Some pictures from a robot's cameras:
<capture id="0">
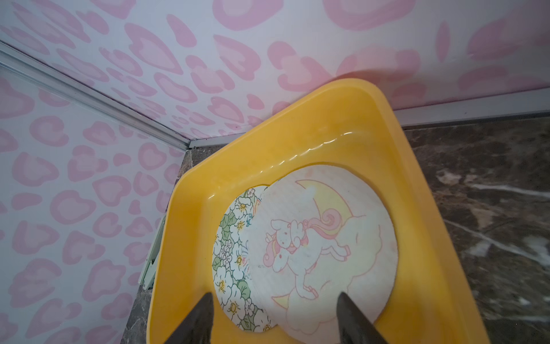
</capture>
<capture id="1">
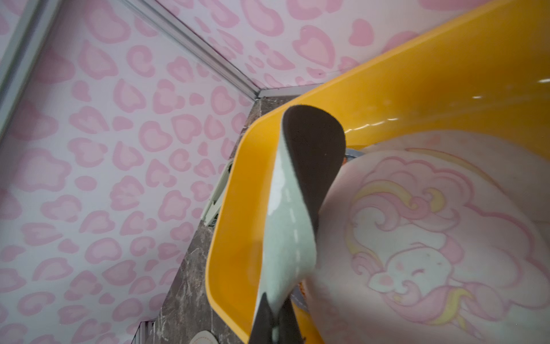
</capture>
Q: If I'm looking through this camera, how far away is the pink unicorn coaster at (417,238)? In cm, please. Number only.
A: 15.1
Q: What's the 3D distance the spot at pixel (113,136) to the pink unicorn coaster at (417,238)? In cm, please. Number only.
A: 56.5
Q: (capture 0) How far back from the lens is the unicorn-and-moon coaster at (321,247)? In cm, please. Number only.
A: 21.1
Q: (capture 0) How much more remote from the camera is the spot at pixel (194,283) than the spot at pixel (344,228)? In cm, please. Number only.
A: 11.3
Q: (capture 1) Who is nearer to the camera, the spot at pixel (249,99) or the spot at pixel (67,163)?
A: spot at pixel (67,163)
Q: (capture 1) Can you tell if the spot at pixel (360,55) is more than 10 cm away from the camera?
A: Yes.
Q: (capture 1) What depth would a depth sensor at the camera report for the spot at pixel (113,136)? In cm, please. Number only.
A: 43.3
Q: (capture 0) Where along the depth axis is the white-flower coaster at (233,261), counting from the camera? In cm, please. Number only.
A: 29.1
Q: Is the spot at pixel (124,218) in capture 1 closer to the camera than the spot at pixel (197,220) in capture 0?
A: No.
